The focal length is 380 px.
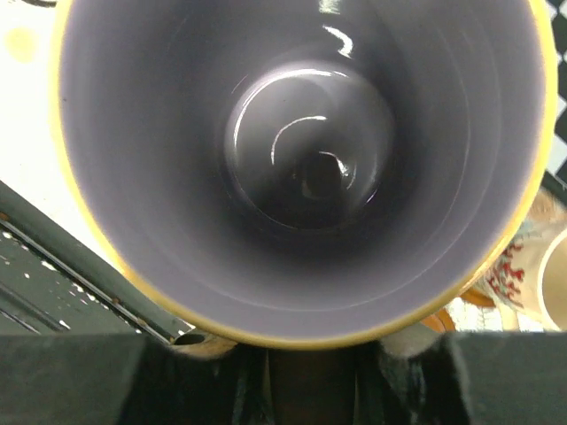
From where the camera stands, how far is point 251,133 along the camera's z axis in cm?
16.9

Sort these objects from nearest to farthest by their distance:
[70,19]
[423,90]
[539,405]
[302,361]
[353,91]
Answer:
[539,405], [70,19], [302,361], [423,90], [353,91]

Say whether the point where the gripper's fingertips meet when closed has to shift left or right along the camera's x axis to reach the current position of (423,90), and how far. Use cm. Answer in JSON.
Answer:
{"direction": "right", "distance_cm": 3.0}

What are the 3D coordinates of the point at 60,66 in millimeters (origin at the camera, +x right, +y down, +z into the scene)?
(-37, -24, 67)

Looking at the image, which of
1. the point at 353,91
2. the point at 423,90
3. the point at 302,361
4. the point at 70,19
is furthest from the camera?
the point at 353,91

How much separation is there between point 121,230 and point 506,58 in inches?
3.21

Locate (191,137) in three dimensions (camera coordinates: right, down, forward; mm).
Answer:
(-28, -23, 122)

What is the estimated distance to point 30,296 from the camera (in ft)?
1.299

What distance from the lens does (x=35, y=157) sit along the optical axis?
0.396 metres

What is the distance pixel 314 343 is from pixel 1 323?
1.437 ft

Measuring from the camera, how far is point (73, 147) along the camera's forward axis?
0.069 meters

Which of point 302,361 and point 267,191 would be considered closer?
point 302,361

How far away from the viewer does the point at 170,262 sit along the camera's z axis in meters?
0.077

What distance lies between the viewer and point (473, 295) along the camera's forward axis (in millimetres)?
406

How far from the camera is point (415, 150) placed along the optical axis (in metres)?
0.125

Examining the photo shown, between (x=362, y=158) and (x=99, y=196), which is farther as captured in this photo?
(x=362, y=158)

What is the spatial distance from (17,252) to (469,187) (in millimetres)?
437

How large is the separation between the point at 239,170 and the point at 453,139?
94mm

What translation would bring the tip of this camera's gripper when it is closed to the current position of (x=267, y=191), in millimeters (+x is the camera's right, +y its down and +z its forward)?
(-19, -29, 18)

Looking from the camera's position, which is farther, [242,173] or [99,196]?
[242,173]

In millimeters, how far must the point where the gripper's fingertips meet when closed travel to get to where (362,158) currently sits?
53

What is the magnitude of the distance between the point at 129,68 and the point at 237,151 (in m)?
0.084

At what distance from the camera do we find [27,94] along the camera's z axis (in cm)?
39.5

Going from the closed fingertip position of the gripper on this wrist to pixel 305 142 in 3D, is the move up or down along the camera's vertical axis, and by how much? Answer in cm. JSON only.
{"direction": "up", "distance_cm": 5.2}

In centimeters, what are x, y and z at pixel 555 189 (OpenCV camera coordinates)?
(29.8, -2.5, 39.3)

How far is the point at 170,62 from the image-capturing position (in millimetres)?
100

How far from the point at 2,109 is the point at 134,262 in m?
0.422
